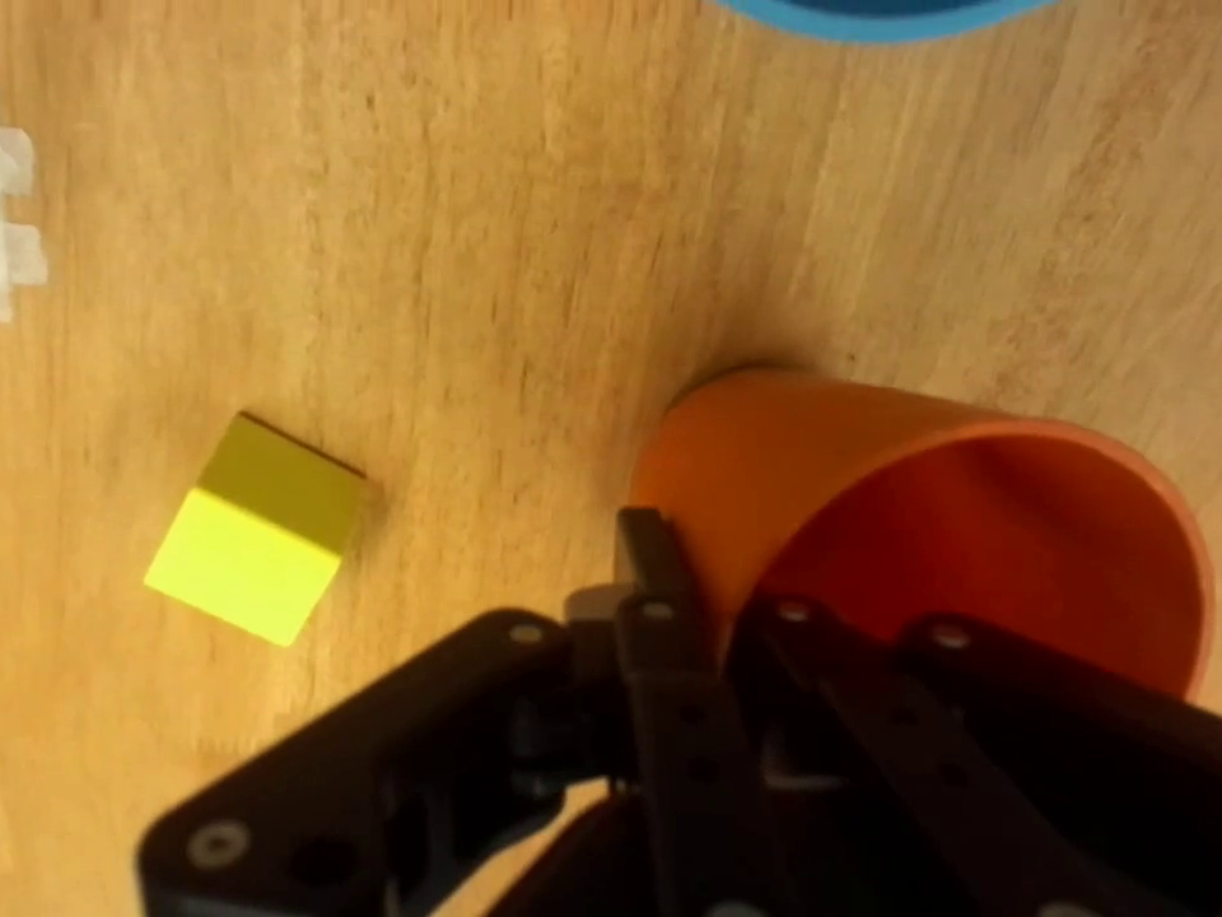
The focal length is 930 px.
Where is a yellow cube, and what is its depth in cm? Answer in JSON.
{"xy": [246, 562], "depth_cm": 19.4}
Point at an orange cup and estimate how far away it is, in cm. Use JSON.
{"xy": [896, 504], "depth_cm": 20.2}
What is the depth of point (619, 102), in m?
0.178
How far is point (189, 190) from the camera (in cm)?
18.7
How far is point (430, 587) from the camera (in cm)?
23.2
